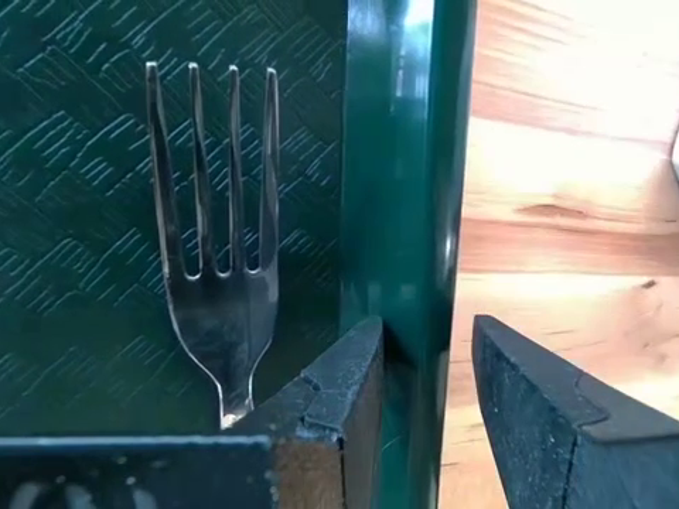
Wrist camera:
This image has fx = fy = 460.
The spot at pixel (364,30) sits 10.2 centimetres from the camera.
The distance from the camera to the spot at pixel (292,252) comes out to 11.3 centimetres.
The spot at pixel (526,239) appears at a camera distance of 13.9 centimetres.
